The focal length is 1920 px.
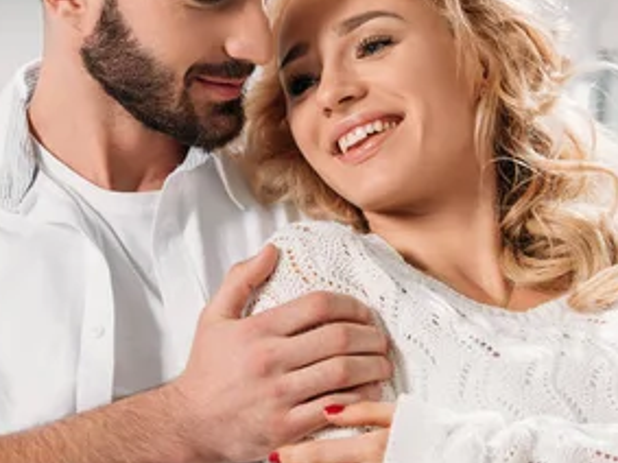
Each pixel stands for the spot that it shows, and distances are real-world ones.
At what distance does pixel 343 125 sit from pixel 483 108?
15 centimetres

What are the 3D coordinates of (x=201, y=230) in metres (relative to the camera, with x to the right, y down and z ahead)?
(-0.10, 0.00, 1.86)

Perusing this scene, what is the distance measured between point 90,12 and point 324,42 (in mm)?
290

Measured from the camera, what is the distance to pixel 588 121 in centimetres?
200

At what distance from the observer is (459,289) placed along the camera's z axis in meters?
1.81

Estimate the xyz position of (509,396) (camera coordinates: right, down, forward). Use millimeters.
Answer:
(169, 139, 1637)

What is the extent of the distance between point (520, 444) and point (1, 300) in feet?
1.75

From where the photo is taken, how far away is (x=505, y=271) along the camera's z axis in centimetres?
183

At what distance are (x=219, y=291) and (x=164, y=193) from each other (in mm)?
193

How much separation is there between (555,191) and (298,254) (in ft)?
1.00

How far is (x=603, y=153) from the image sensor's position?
1.99 meters

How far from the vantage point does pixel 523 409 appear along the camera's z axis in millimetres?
1632

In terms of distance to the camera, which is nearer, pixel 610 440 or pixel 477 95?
pixel 610 440

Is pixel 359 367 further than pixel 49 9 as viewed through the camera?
No

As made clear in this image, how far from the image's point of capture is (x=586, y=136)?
6.46 ft

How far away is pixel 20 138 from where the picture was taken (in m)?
1.90

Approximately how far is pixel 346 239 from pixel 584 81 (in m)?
1.99

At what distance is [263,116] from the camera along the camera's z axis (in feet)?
6.39

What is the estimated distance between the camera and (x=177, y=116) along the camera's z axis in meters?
1.90

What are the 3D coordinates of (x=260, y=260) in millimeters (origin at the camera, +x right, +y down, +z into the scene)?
(-43, 26, 1718)
